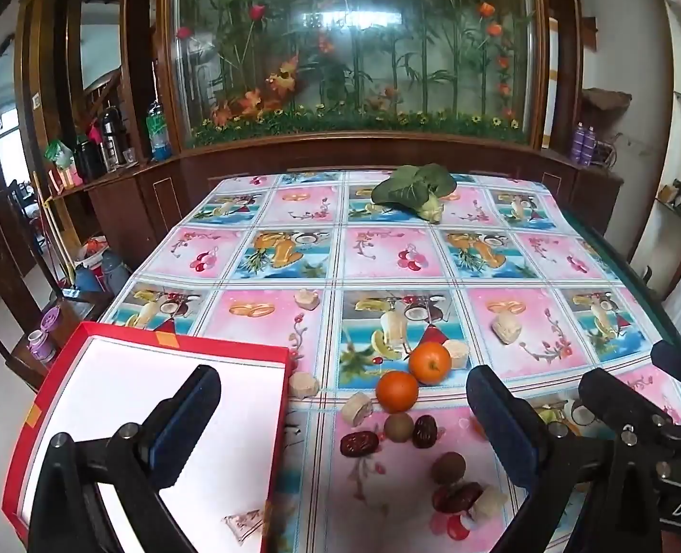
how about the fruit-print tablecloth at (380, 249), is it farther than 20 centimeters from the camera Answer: Yes.
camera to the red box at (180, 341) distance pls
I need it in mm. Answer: 242 millimeters.
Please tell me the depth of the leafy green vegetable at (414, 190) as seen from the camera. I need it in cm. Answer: 45 centimeters.
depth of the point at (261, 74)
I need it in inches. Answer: 42 inches.
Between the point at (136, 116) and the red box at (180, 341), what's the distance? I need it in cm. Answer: 150 centimeters.
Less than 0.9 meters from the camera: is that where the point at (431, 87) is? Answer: No.
